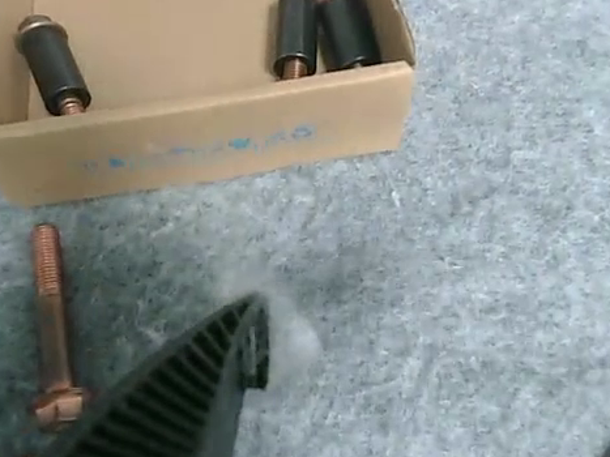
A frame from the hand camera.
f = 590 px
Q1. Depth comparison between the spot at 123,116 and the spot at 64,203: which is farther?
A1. the spot at 64,203

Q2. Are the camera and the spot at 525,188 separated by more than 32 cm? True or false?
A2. false

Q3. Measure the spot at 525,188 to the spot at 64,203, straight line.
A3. 18.0 cm

